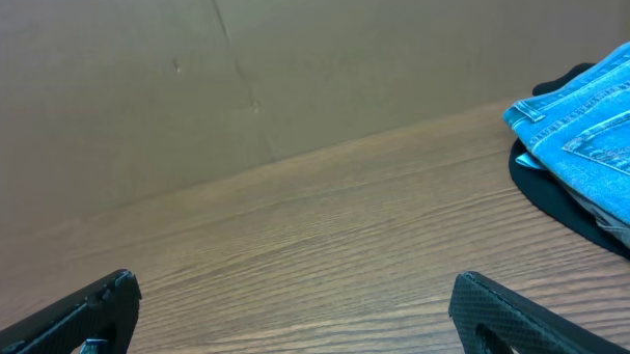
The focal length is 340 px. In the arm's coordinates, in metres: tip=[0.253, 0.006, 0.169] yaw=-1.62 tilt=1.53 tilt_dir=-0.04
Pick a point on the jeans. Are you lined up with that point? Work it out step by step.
Jeans: at (583, 115)
Spot straight below the gripper: below the image
Gap right in the image ~ 0.278 m
Gap up in the image ~ 0.270 m
Image right, in the arm's axes = (cos(yaw), sin(yaw)) = (cos(-1.62), sin(-1.62)) = (-0.049, -0.999)
Image up, in the arm's axes = (-sin(yaw), cos(yaw)) = (0.999, -0.049)
Move = gap right * image right + gap up * image up = 0.278 * (-0.049, -0.999) + 0.270 * (0.999, -0.049) = (0.256, -0.291) m
Target = tip + move = (0.253, 0.006) + (0.256, -0.291) = (0.509, -0.285) m
Length of the move = sqrt(0.256**2 + (-0.291)**2) = 0.388 m
Lined up (within 0.02 m)? 0.388 >= 0.02, so no
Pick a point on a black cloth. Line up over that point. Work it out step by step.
Black cloth: at (547, 183)
Spot straight below the gripper: below the image
Gap right in the image ~ 0.221 m
Gap up in the image ~ 0.235 m
Image right, in the arm's axes = (cos(yaw), sin(yaw)) = (cos(-1.62), sin(-1.62)) = (-0.049, -0.999)
Image up, in the arm's axes = (-sin(yaw), cos(yaw)) = (0.999, -0.049)
Move = gap right * image right + gap up * image up = 0.221 * (-0.049, -0.999) + 0.235 * (0.999, -0.049) = (0.224, -0.232) m
Target = tip + move = (0.253, 0.006) + (0.224, -0.232) = (0.477, -0.226) m
Length of the move = sqrt(0.224**2 + (-0.232)**2) = 0.322 m
Lined up before the move (within 0.02 m)? 0.322 >= 0.02, so no
